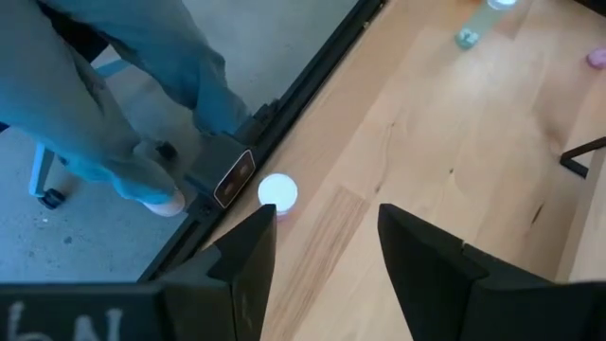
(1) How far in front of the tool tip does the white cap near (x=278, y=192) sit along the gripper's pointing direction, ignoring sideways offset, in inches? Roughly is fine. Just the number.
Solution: 4
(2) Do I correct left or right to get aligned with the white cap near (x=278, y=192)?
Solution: left
